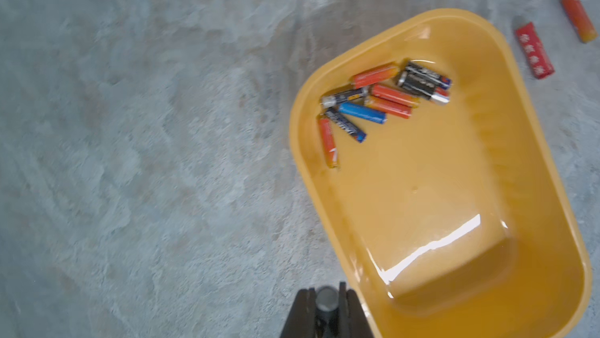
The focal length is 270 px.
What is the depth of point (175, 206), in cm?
25.7
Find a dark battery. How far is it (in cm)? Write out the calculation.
Pixel: (330, 112)
Endpoints: (327, 109), (364, 139)
Size in pixels = √((364 - 327)² + (139 - 109)²) = 48 px
Physical size ≈ 4.2 cm
Distance from the camera = focal length · physical size / size in pixels = 270 · 4.2 / 48 = 23.6 cm
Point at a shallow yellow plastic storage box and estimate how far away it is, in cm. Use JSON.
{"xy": [442, 206], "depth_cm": 25.3}
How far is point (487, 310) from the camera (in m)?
0.240
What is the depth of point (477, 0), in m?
0.241
